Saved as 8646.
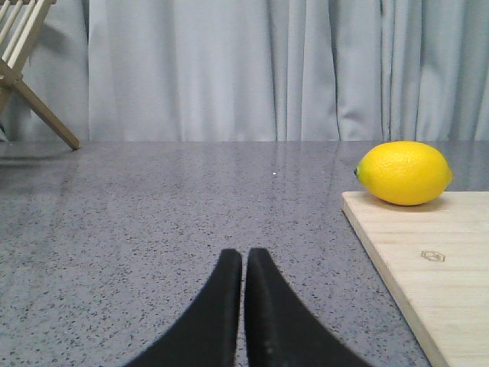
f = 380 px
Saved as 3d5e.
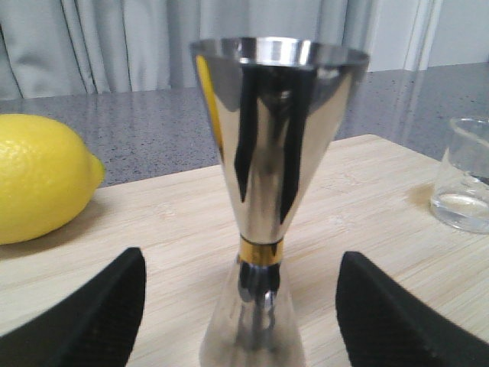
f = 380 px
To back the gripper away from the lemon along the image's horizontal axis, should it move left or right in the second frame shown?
Right

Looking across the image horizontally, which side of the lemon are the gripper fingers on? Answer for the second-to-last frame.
Left

